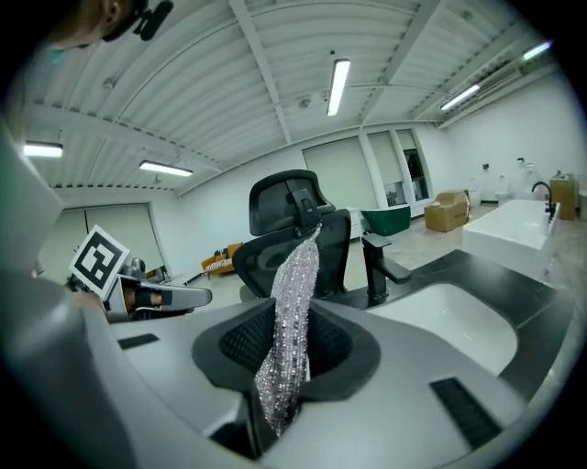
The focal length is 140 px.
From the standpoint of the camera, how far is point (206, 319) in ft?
0.204

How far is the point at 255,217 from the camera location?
0.459 meters

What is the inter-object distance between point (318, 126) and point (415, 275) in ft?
12.141

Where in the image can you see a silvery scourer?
[297, 266]

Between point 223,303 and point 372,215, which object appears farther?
point 372,215

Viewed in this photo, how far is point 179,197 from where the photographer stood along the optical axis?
3.682 meters

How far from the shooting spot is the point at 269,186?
0.453 m

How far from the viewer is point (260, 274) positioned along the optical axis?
45.8 cm

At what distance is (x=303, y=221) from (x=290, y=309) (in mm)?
333

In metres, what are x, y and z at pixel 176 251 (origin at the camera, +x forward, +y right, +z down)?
(3.428, -3.457, 0.573)

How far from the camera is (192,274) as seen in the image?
146.07 inches

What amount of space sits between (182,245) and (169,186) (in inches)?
72.81

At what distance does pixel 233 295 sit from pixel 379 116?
5.173 m

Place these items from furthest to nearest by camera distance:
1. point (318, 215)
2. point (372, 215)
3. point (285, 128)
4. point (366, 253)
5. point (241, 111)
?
1. point (372, 215)
2. point (285, 128)
3. point (241, 111)
4. point (318, 215)
5. point (366, 253)

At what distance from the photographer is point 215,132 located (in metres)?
2.039

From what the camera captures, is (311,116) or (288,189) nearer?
(288,189)

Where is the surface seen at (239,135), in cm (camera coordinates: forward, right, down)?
(240.6, -107.2, -200.3)

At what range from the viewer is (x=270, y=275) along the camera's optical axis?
0.477 metres
